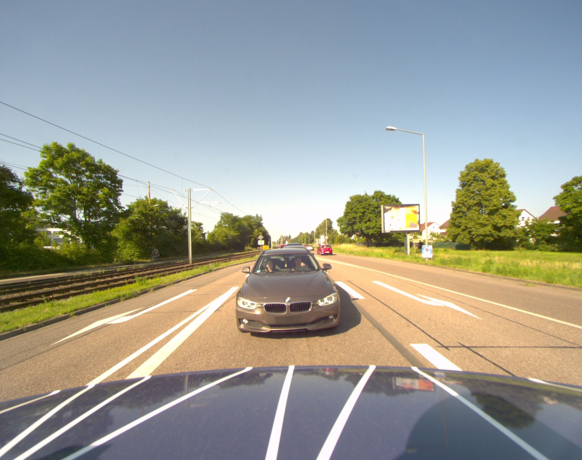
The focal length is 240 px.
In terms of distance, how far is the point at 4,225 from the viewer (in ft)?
57.7

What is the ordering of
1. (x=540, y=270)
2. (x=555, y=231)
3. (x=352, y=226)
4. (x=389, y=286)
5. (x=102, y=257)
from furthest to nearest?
(x=352, y=226) → (x=555, y=231) → (x=102, y=257) → (x=540, y=270) → (x=389, y=286)

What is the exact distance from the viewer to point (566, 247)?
3201cm

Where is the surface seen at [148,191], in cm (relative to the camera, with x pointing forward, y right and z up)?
(3514, -2054, 546)

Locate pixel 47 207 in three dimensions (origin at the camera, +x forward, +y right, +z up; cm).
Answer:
(2061, -2067, 182)

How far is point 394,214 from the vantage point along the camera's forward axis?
24182 millimetres

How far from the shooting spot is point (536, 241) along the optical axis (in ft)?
120

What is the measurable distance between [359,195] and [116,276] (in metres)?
61.0

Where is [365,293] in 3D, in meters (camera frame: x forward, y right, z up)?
(7.75, 2.47, -2.11)

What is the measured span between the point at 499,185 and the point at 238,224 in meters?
59.2

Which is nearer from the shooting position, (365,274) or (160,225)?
(365,274)

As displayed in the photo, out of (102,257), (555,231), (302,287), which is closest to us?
(302,287)

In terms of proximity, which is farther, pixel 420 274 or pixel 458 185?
pixel 458 185

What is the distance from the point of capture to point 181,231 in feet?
144

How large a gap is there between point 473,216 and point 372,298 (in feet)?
132

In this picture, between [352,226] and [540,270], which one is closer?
[540,270]

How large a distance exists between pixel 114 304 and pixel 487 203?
46707 mm

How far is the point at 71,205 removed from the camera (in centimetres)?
2347

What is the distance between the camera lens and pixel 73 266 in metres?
21.9

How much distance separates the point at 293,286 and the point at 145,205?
109 ft

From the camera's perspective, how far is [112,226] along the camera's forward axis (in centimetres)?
2536

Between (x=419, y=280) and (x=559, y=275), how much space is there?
4.50 metres

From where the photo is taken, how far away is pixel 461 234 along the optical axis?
3915cm
